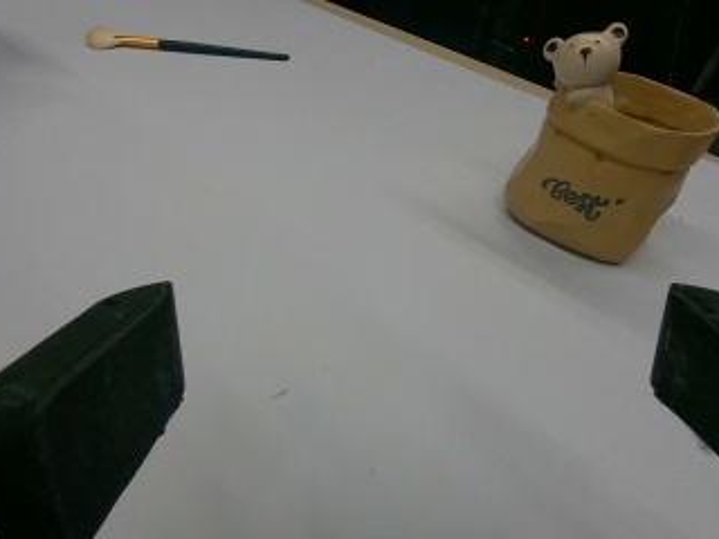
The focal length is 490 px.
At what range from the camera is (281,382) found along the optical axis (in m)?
0.176

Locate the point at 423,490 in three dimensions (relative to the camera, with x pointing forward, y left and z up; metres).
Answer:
(0.151, -0.020, -0.069)

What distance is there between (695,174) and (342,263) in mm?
298

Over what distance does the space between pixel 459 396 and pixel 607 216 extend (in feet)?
0.412

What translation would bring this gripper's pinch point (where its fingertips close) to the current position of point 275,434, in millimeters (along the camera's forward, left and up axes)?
(48, 40, -47)

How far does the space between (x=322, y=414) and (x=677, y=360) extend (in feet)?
0.373

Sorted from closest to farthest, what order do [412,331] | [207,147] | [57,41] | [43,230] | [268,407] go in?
[268,407] → [412,331] → [43,230] → [207,147] → [57,41]

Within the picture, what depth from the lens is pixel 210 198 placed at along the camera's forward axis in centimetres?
25.9

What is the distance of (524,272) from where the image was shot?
9.51 inches

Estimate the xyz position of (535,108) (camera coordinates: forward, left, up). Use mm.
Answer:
(424, -155, 141)

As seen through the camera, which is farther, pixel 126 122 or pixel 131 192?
pixel 126 122

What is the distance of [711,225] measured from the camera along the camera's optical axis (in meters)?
0.301

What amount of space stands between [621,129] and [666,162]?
2.5cm

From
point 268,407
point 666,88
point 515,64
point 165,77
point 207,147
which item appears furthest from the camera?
point 515,64

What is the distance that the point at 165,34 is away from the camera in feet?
1.461

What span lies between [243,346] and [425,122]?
251mm

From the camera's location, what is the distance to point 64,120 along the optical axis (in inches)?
11.97

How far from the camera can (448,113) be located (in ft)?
1.288

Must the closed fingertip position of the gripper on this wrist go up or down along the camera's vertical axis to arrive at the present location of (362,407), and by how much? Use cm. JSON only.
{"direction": "down", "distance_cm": 4.2}

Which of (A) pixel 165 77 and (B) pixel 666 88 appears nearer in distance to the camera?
(B) pixel 666 88

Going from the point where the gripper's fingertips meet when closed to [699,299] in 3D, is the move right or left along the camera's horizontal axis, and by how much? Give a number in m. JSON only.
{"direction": "right", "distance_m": 0.045}

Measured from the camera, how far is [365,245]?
24.4 cm

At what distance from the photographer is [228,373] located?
0.176 metres

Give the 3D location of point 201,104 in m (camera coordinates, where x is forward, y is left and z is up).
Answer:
(0.346, 0.111, 0.116)

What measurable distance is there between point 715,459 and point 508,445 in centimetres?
7.7

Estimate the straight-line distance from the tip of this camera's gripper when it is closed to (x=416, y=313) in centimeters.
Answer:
10.1

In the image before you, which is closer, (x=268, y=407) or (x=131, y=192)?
(x=268, y=407)
